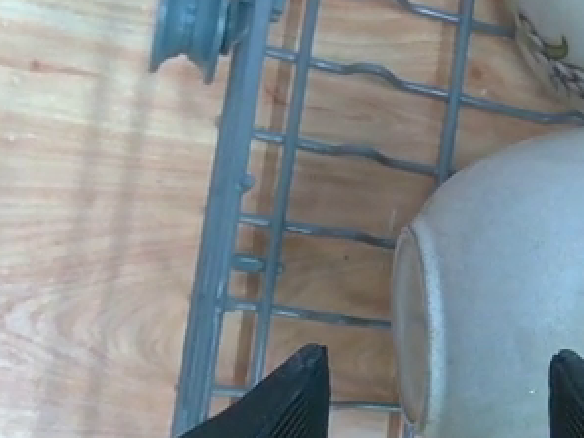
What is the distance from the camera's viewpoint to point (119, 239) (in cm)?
29.4

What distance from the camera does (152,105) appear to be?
30.0 cm

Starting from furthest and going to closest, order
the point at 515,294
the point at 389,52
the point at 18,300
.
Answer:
1. the point at 389,52
2. the point at 18,300
3. the point at 515,294

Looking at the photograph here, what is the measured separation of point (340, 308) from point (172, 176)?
7.3 cm

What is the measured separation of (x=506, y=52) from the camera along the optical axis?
323 millimetres

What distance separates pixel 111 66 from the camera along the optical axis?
29.9 cm

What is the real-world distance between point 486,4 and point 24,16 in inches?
6.39

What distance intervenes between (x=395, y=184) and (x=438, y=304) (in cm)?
11.0

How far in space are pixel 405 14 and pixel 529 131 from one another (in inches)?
2.56

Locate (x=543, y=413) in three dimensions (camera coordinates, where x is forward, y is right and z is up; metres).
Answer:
(0.191, 0.059, -0.045)

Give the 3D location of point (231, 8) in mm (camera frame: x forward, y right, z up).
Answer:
(217, -14, 51)

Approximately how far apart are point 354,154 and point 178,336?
8.8cm

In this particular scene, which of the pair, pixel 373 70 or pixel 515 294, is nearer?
pixel 515 294

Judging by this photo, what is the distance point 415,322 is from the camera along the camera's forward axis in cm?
21.9

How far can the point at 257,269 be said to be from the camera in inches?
11.60

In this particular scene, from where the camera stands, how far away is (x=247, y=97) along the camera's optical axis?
0.205 meters

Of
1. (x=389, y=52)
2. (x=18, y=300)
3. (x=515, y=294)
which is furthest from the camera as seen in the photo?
(x=389, y=52)

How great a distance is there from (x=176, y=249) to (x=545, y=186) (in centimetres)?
13.8

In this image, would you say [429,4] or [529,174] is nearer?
[529,174]

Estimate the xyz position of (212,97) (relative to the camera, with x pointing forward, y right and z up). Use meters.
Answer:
(0.304, -0.026, 0.041)

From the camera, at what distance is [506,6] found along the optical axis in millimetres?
324

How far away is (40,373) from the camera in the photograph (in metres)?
0.287
